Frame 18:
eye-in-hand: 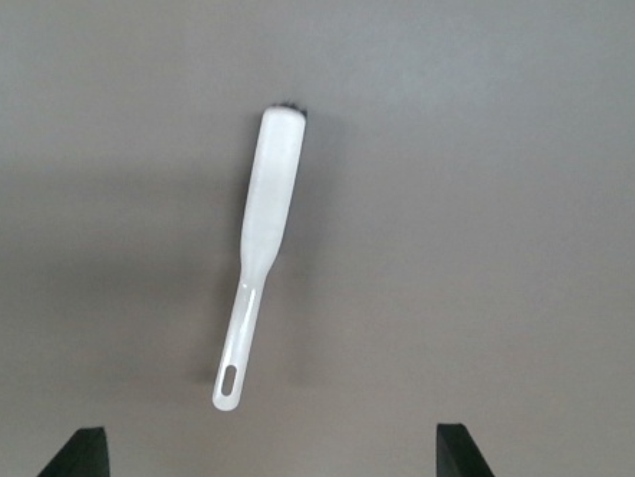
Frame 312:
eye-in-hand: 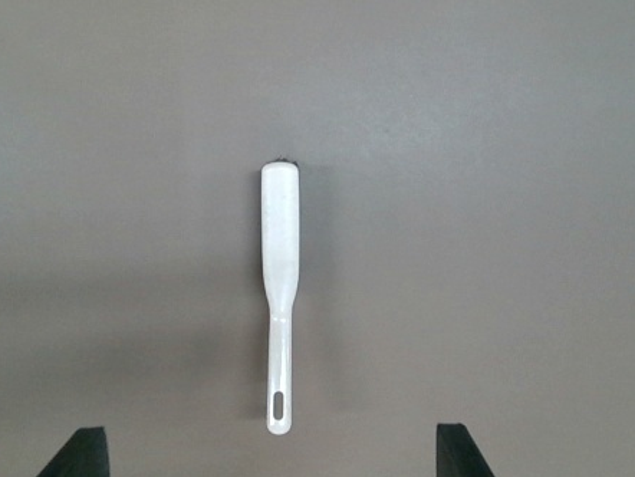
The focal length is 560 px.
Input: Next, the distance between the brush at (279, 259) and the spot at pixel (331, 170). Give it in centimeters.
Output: 12
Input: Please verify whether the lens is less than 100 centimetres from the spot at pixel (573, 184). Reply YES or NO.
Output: YES
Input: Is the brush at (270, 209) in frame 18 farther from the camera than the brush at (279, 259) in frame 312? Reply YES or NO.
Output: NO
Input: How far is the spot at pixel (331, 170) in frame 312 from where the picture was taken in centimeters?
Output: 62
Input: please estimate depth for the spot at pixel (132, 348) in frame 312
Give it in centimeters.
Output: 64
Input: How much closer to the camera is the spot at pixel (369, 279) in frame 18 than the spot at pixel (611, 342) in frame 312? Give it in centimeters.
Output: 9
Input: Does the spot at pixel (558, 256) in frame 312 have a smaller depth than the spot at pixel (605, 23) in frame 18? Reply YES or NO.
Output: NO
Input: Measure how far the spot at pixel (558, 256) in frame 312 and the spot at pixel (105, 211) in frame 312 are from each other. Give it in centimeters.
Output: 52
